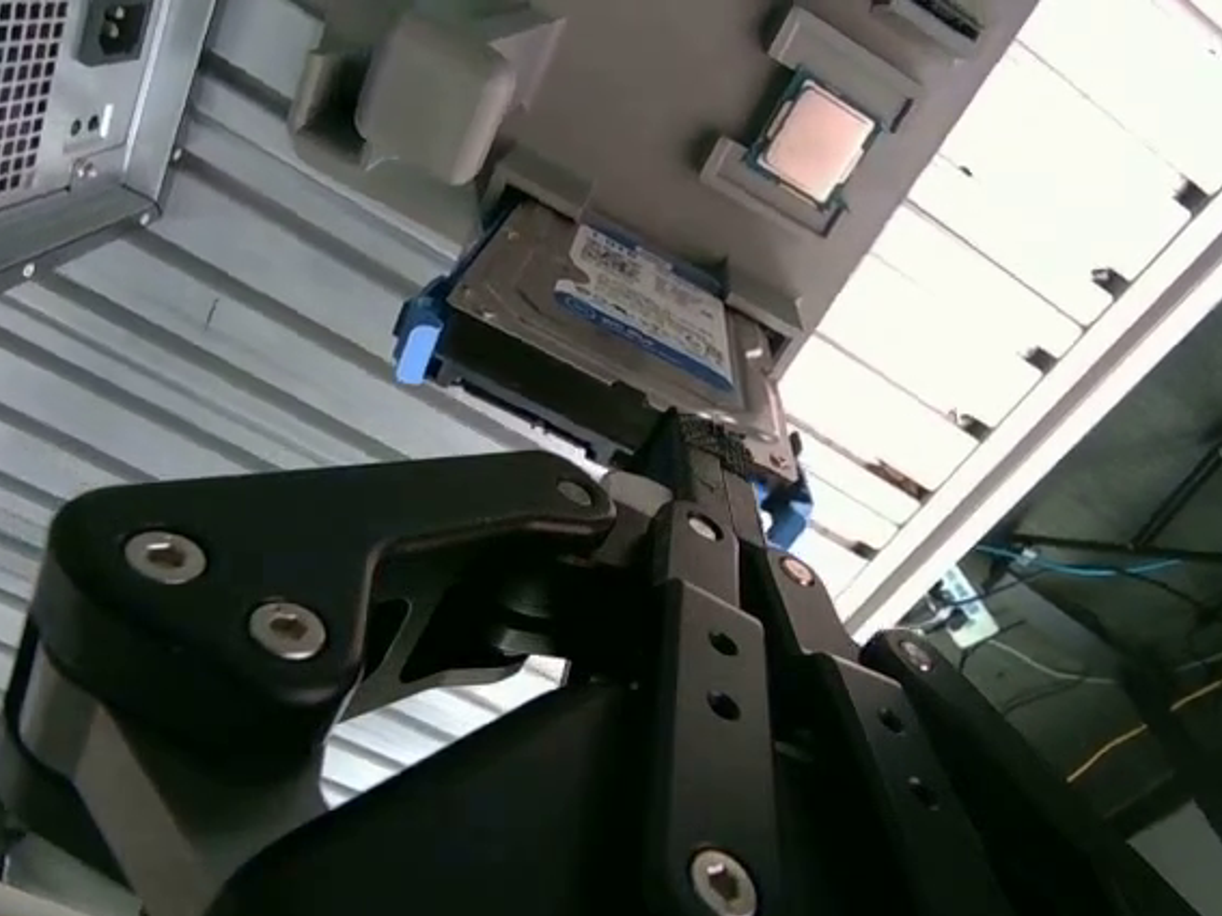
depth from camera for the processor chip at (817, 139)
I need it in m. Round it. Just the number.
0.30
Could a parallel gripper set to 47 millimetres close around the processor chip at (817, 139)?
yes
